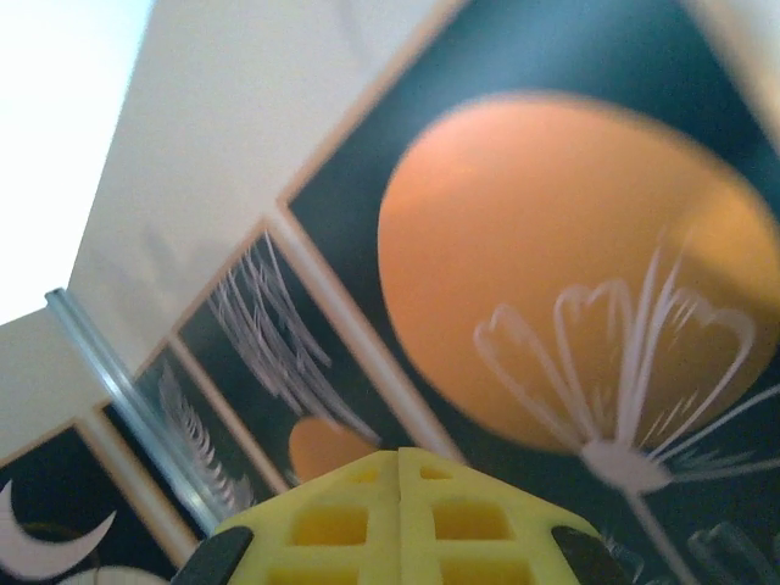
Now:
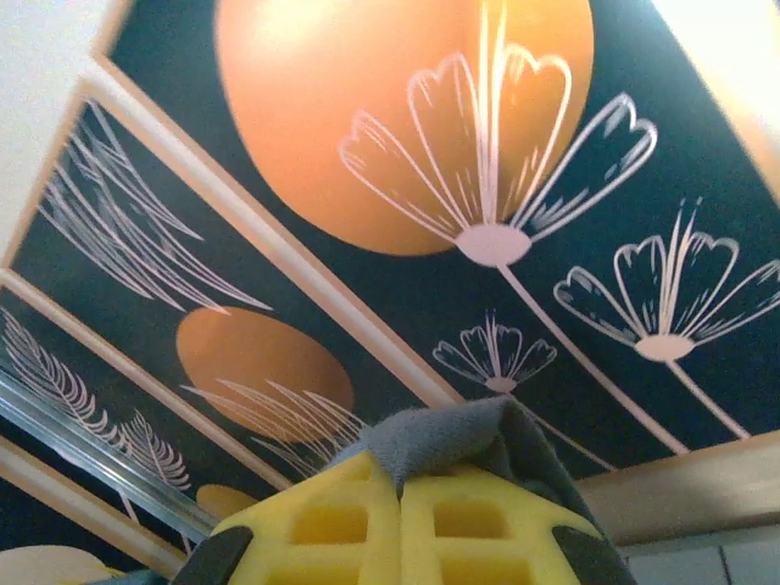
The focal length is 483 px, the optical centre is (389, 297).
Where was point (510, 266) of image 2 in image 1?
[641, 494]
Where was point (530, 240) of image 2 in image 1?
[671, 478]
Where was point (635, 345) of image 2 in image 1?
out of view
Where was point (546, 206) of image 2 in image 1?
[697, 451]
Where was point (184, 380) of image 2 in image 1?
[289, 467]
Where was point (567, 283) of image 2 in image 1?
[710, 536]
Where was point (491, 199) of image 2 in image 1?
[631, 424]
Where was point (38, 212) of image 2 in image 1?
[206, 301]
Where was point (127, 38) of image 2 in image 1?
[305, 194]
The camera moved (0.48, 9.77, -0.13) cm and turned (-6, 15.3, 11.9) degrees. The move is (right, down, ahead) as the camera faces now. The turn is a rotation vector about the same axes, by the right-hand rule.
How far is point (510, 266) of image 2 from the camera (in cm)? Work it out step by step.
In image 1: (641, 494)
Lens distortion: small
With the camera's turn undone = (641, 494) rotated by (6, -15.3, -11.9) degrees = (515, 385)
Disparity in y = 385 - 266 = 119 px
Pixels from centre = 385 - 297 = 88 px
Depth = (focal length * move down - pixels from centre * move ahead) / disparity = (483 * 9.77 - 88 * (-0.13)) / 119 = (4718.91 - (-11.44)) / 119 = 4730.35 / 119 = 39.8 cm
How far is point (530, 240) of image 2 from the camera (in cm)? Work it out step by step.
In image 1: (671, 478)
Lens distortion: small
With the camera's turn undone = (671, 478) rotated by (6, -15.3, -11.9) degrees = (535, 365)
Disparity in y = 365 - 240 = 125 px
Pixels from centre = 365 - 297 = 68 px
Depth = (focal length * move down - pixels from centre * move ahead) / disparity = (483 * 9.77 - 68 * (-0.13)) / 125 = (4718.91 - (-8.84)) / 125 = 4727.75 / 125 = 37.8 cm
